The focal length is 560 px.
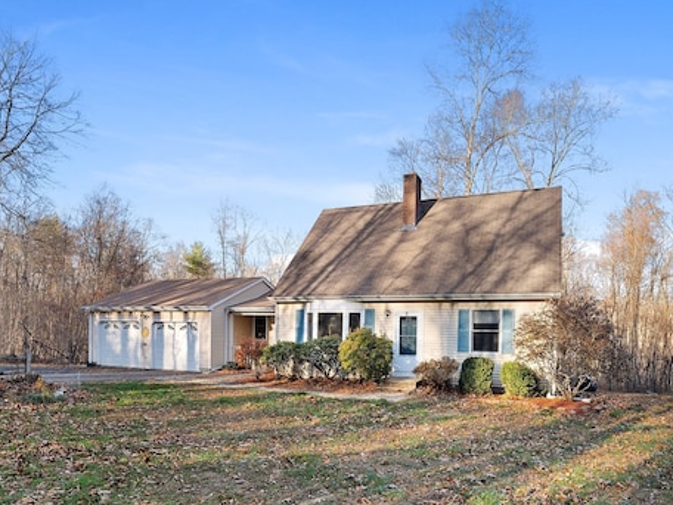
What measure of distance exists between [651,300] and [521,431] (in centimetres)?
1058

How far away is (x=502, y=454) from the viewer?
26.9 ft

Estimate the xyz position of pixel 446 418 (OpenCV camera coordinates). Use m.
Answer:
(2.19, 3.31, 11.20)

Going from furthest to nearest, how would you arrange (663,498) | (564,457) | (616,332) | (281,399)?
(616,332), (281,399), (564,457), (663,498)

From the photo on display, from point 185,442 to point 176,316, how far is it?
44.9 ft

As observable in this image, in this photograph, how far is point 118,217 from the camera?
3539cm

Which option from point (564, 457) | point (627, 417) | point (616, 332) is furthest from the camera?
point (616, 332)

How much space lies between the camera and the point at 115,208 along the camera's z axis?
35.6 metres

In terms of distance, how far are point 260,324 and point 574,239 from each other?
15.5 metres

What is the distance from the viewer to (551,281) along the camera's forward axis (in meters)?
14.9

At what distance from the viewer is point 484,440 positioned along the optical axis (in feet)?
29.9

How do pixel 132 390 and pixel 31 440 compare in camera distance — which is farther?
pixel 132 390

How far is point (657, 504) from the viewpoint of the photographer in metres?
5.99

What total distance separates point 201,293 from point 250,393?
884 cm

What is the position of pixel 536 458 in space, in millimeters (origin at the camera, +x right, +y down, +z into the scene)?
(2844, 2926, 7957)

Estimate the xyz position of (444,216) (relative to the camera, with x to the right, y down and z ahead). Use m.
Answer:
(3.76, -1.25, 19.43)

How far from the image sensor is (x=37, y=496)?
616 cm

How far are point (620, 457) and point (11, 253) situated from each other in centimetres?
3101

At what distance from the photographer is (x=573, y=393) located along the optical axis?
44.2ft

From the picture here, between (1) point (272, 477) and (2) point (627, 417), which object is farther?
(2) point (627, 417)

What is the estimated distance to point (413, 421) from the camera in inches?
431

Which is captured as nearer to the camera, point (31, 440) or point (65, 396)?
point (31, 440)

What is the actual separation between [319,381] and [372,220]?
6827 mm
